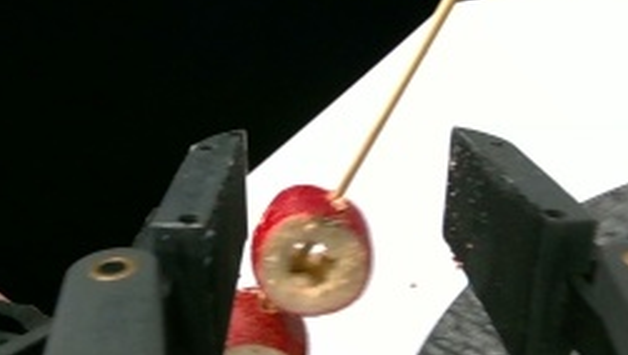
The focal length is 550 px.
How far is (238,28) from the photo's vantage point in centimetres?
130.4

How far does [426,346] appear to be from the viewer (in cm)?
20.0

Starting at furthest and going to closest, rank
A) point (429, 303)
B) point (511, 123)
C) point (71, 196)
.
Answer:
point (71, 196) > point (511, 123) > point (429, 303)

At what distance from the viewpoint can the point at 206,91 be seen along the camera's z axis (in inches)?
50.76

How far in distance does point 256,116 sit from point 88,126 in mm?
402

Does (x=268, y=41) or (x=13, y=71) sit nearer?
(x=13, y=71)

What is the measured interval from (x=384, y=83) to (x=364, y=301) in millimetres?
266

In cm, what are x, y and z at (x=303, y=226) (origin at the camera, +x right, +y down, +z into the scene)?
(-0.2, 1.1, 12.4)

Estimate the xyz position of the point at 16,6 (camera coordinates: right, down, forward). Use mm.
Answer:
(-597, -343, 1049)

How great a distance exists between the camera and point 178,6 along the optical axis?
1221 millimetres

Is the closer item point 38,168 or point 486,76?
point 486,76

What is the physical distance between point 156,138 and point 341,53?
0.547 metres

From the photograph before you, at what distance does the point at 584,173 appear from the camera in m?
0.259

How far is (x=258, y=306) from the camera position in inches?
5.48

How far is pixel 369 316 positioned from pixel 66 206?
1.067 m

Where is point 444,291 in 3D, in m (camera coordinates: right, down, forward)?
(0.059, 0.051, 0.251)

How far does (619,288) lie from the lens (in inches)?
2.52

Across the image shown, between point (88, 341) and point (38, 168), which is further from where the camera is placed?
point (38, 168)

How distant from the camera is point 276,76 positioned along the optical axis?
4.519ft

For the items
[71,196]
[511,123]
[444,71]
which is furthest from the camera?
[71,196]

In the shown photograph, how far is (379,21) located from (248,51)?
0.403m

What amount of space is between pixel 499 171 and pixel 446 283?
0.177 metres

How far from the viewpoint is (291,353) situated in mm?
137
